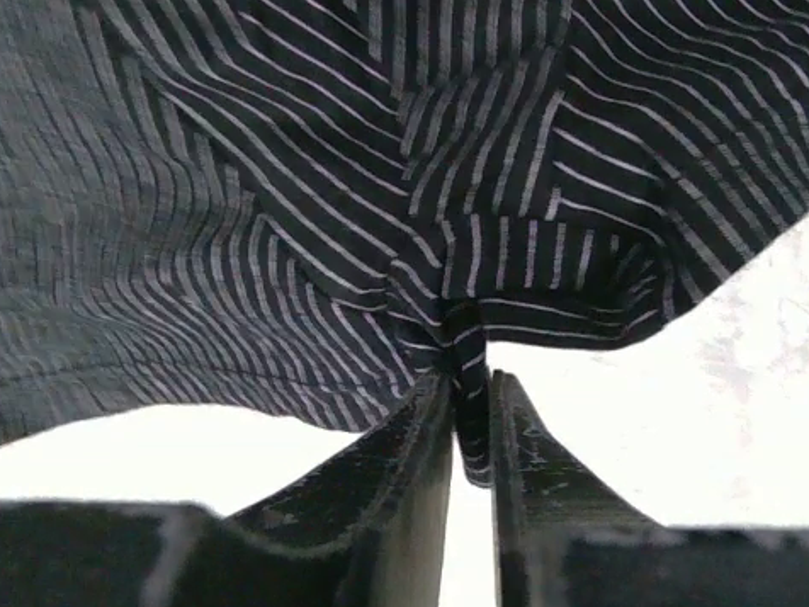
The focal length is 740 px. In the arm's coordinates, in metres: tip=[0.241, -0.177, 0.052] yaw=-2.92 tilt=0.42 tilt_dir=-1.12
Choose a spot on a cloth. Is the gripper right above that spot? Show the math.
Cloth: pixel (242, 143)
Spot straight below the gripper: (488, 324)
Error right in the picture: about -0.058 m
Error up in the picture: about 0.040 m
Picture right, in the arm's axes = (cos(yaw), sin(yaw)) = (cos(-2.92), sin(-2.92)) = (-0.976, -0.220)
Picture up, in the arm's axes = (-sin(yaw), cos(yaw)) = (0.220, -0.976)
Move = error right * picture right + error up * picture up = -0.058 * (-0.976, -0.220) + 0.040 * (0.220, -0.976) = (0.065, -0.026) m
Goal = tip + move = (0.241, -0.177) + (0.065, -0.026) = (0.306, -0.203) m
Distance to move = sqrt(0.065^2 + (-0.026)^2) = 0.070 m
Lined up (within 0.02 m)? 0.070 >= 0.02, so no
